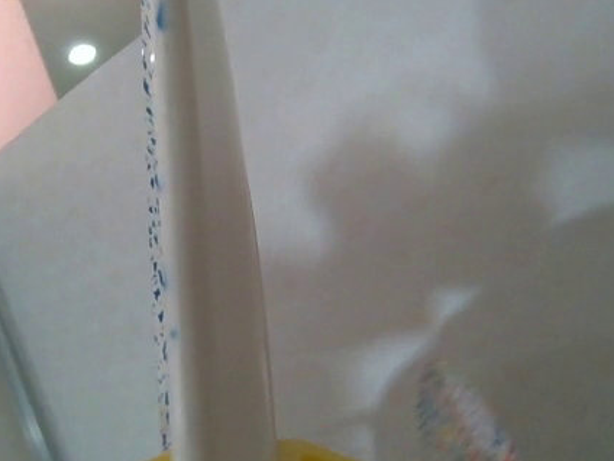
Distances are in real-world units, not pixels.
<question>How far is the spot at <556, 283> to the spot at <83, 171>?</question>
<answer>Somewhere around 55.9 centimeters.</answer>
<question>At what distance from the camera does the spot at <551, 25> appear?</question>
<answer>Somewhere near 45.5 centimeters.</answer>
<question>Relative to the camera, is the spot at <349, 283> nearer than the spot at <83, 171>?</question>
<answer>Yes</answer>
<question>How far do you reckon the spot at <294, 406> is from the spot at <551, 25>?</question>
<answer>They're about 44.7 centimeters apart.</answer>
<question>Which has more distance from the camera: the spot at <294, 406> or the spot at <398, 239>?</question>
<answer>Looks like the spot at <294, 406>.</answer>
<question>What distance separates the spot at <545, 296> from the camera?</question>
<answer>I'd say 49.9 centimeters.</answer>
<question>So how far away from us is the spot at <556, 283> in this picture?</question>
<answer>About 49.3 centimeters from the camera.</answer>
